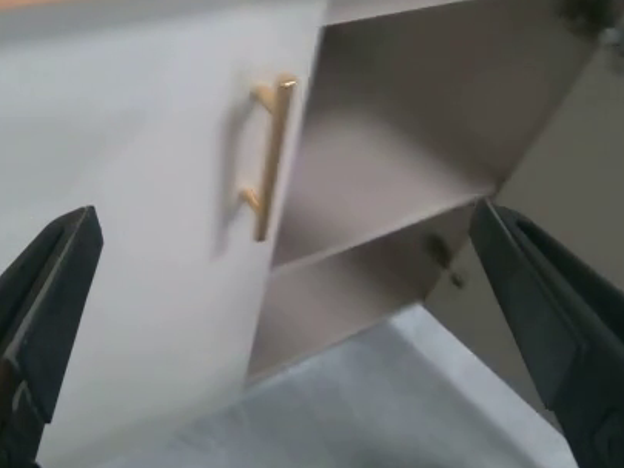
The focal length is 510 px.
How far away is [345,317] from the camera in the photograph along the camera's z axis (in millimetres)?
799

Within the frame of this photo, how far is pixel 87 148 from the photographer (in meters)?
0.229

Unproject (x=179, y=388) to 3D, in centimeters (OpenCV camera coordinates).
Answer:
(-16.0, 18.5, 58.4)

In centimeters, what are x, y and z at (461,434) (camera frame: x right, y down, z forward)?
(27.0, 36.8, 94.9)

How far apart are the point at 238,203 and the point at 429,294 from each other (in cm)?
53.0

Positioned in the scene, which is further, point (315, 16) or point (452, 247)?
point (452, 247)

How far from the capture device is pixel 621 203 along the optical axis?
541 millimetres

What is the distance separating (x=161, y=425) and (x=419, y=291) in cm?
45.2

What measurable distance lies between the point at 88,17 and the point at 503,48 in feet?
1.695

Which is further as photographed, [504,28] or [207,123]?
[504,28]

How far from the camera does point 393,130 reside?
705mm

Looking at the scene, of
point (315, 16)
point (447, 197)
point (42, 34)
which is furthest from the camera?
point (447, 197)

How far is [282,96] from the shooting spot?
0.258m

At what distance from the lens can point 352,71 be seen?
2.571 feet

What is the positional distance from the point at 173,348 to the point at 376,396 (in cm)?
55.5

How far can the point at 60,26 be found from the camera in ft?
0.580

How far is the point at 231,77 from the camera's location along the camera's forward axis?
0.255m

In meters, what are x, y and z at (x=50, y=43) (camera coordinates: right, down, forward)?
(-0.099, -0.072, 0.179)

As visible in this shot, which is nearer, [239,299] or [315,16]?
[315,16]

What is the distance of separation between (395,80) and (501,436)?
677 mm

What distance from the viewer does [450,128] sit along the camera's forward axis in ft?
2.270

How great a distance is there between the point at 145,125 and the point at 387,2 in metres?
0.154

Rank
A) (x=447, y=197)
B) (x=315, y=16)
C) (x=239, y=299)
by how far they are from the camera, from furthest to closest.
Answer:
(x=447, y=197)
(x=239, y=299)
(x=315, y=16)
